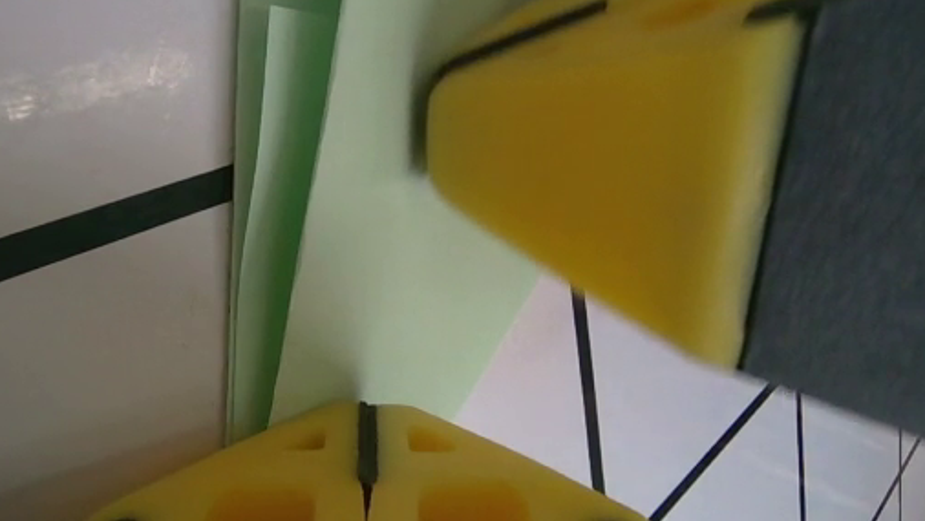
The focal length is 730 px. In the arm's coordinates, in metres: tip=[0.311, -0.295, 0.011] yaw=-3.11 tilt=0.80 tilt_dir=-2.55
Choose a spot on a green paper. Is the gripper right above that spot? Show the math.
Green paper: pixel (406, 297)
Where the gripper would land: (348, 432)
Offset right in the picture ~ 0.010 m
Offset up in the picture ~ 0.017 m
Picture right, in the arm's axes = (cos(yaw), sin(yaw)) = (cos(-3.11), sin(-3.11)) = (-1.000, -0.032)
Picture up, in the arm's axes = (-sin(yaw), cos(yaw)) = (0.032, -1.000)
Move = offset right * picture right + offset up * picture up = 0.010 * (-1.000, -0.032) + 0.017 * (0.032, -1.000) = (-0.009, -0.017) m
New position = tip + move = (0.311, -0.295) + (-0.009, -0.017) = (0.302, -0.312) m
Distance to move = sqrt((-0.009)**2 + (-0.017)**2) = 0.019 m
Lined up (within 0.02 m)? 0.019 < 0.02, so yes
